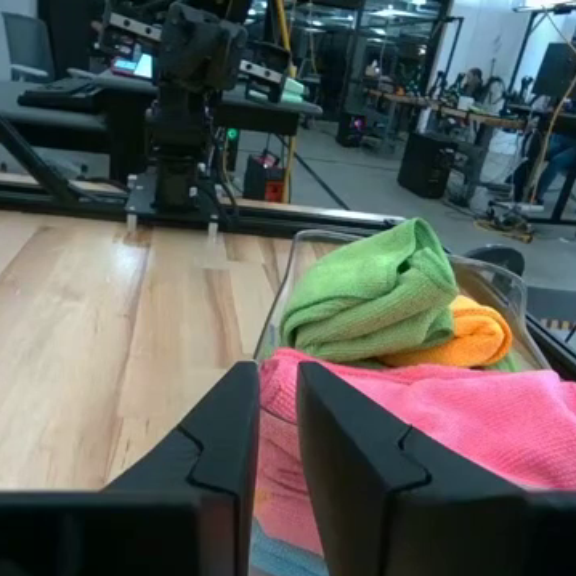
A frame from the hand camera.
### Poking the pink towel at column 512, row 417 so it moves away from the image's vertical centre line: left or right side?
Left.

### Want the pink towel at column 512, row 417 closer to the image centre? Push it from which side, left or right?
Right.

